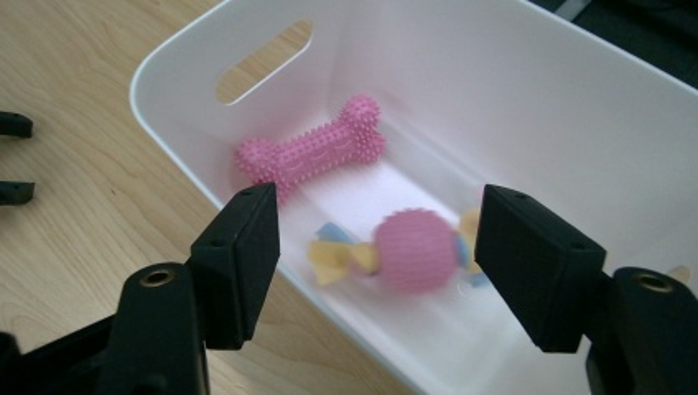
- Please identify which of point (x=544, y=97) and point (x=320, y=328) is nearest the camera.
- Point (x=544, y=97) is nearer the lens.
- Taking 90 millimetres as the threshold, is point (x=674, y=211) beyond it from the camera? Answer yes or no.
- Yes.
- At what distance from the camera does point (x=191, y=147) appear?
- It's about 209 millimetres away.
